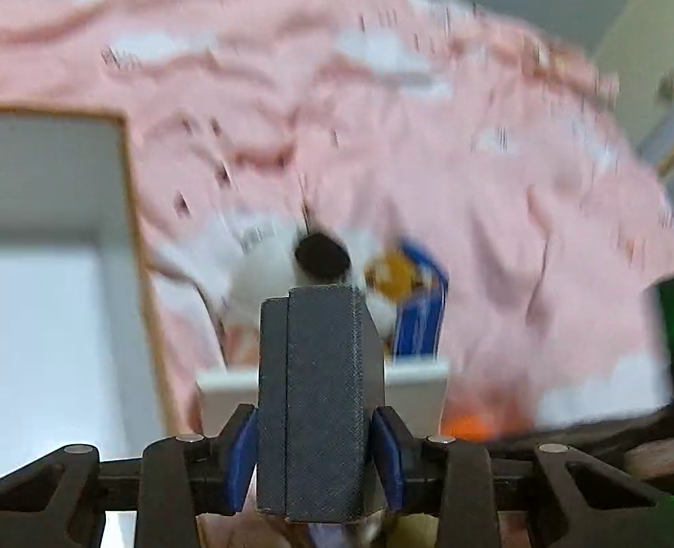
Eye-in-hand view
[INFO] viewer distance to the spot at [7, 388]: 26.3 cm
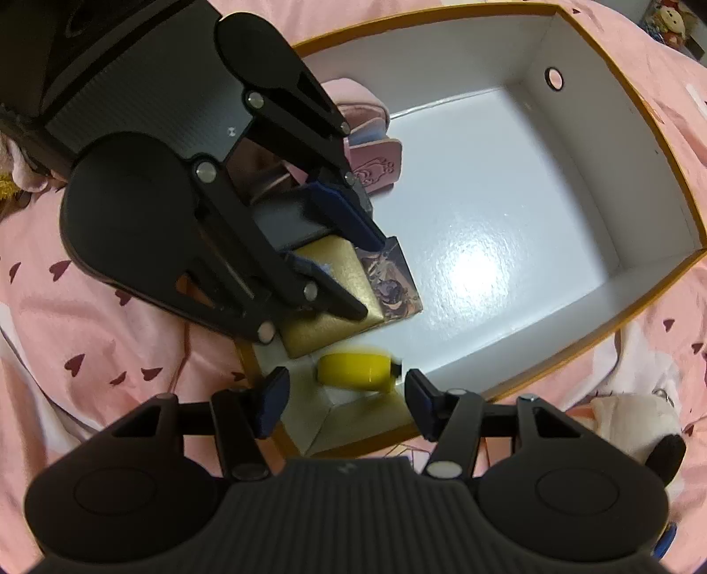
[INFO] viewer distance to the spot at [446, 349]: 23.7 cm
